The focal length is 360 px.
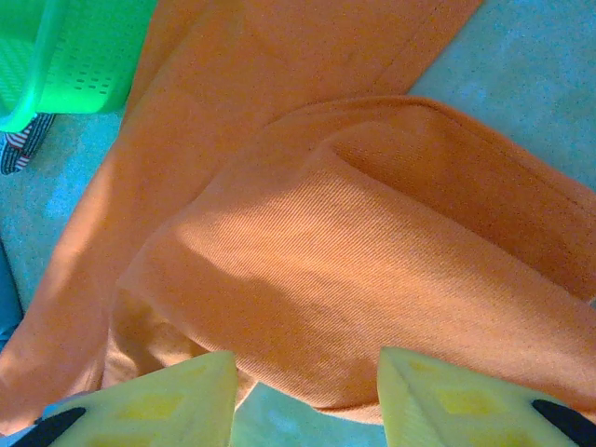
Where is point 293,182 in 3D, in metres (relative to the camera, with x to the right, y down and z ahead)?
(-0.003, -0.021, 0.184)

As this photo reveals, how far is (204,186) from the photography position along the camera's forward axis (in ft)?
0.993

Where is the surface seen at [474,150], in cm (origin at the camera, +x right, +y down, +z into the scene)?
(9.1, -3.9, 18.9)

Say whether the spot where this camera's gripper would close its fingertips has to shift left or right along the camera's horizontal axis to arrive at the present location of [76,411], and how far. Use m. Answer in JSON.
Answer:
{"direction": "left", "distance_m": 0.041}

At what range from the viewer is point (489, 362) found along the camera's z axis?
0.168 metres

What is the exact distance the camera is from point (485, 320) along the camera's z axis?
6.24 inches

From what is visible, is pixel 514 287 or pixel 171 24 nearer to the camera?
pixel 514 287

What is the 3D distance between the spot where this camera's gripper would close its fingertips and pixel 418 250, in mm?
89

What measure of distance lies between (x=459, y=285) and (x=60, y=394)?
50.5 centimetres

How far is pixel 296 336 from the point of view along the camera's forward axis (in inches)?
8.21

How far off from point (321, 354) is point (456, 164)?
0.418 feet

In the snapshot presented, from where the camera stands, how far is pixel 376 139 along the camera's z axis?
188 mm

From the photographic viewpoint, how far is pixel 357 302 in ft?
0.627

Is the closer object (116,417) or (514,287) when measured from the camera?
(116,417)

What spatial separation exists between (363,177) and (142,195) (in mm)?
247

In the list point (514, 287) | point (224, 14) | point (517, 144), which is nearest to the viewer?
point (514, 287)

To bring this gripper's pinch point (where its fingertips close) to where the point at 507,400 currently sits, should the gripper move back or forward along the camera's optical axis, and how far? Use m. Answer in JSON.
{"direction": "back", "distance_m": 0.029}

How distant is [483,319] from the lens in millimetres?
159

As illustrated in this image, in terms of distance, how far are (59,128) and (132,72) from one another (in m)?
0.172

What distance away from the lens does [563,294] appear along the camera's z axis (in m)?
0.150

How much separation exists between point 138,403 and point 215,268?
0.504ft

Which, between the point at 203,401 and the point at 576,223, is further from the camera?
the point at 576,223

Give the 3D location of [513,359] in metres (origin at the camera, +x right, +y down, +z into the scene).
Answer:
(0.095, 0.061, 0.161)

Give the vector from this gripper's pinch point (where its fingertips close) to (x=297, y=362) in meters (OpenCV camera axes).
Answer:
(-0.004, 0.043, 0.114)

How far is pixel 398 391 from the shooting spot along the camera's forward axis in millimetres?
75

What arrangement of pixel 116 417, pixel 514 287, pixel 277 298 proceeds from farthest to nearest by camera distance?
pixel 277 298 > pixel 514 287 > pixel 116 417

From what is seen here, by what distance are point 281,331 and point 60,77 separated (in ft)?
0.877
